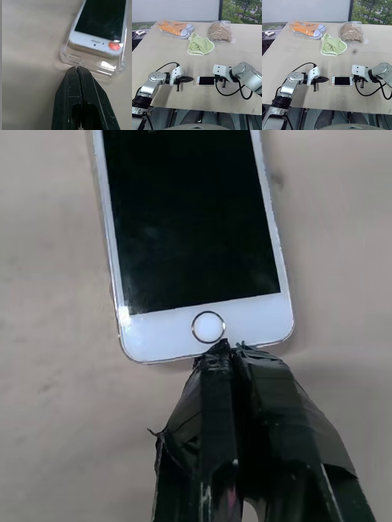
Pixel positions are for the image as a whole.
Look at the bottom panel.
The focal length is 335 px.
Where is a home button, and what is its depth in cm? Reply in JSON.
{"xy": [207, 326], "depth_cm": 11.7}
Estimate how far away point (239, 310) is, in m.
0.118
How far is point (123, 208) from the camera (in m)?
0.119
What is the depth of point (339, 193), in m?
0.129
